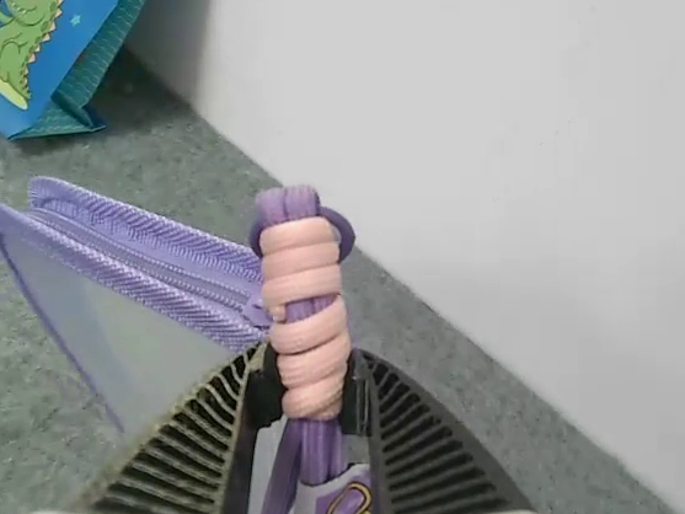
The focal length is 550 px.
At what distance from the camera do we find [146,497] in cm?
8.1

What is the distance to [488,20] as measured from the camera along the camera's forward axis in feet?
1.136

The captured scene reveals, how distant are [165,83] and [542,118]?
1.296 feet

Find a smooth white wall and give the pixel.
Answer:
(502, 145)

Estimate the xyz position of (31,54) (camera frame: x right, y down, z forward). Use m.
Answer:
(-0.253, -0.164, 0.457)

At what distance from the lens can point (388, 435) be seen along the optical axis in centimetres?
9.7

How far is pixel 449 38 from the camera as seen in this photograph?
0.368 metres

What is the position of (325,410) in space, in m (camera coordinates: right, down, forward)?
(-0.004, 0.033, 0.121)

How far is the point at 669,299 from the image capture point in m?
0.358

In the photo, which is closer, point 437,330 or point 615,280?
point 615,280

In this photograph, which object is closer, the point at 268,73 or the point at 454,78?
the point at 454,78

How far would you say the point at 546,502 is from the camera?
0.397 metres

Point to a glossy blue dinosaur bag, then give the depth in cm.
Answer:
[35,23], 45.5 cm

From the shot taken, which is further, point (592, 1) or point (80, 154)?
point (80, 154)

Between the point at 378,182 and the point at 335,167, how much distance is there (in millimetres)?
45

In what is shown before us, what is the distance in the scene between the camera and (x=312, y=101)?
0.468 meters

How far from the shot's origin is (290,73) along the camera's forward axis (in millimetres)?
467

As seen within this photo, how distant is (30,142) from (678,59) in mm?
487

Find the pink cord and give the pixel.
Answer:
(303, 317)

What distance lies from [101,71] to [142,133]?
0.079 meters
